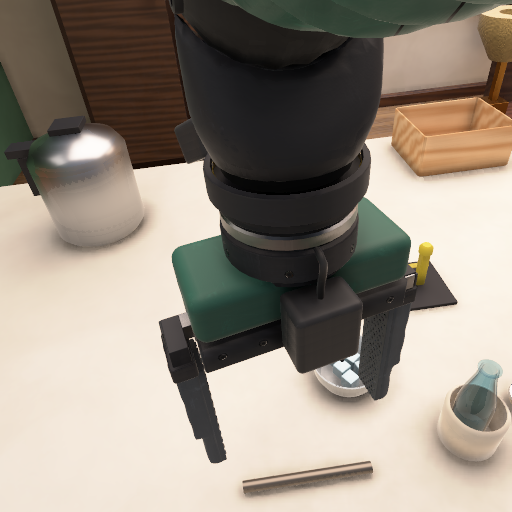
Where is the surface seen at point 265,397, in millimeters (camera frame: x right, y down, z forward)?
(16, 232, 709)

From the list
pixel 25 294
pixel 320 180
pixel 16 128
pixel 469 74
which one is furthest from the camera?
pixel 469 74

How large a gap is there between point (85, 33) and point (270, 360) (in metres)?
2.425

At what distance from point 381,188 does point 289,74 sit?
43.01 inches

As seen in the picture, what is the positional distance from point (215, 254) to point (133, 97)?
2774 millimetres

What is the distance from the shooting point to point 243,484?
590 millimetres

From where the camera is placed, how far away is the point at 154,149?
2.914 metres

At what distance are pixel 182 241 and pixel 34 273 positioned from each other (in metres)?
0.351

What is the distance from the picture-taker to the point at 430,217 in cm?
105.5

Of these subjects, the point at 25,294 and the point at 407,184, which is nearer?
the point at 25,294

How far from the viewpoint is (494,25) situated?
1.730m

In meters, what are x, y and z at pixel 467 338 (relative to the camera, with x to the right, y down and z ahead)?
(0.376, 0.147, 0.766)

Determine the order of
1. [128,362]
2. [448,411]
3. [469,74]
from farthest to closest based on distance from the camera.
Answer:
[469,74] → [128,362] → [448,411]

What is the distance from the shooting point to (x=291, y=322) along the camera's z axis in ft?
0.606

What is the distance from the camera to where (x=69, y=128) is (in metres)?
0.953

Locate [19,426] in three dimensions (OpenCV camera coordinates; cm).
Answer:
(-38.6, 27.9, 70.5)

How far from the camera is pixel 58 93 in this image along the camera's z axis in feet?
10.802

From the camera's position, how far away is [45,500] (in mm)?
611

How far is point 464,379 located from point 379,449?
19.5 centimetres

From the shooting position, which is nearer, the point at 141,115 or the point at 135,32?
the point at 135,32

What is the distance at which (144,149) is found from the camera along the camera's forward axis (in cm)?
290.6

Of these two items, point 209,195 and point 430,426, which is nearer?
point 209,195

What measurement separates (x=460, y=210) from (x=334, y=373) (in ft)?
1.949
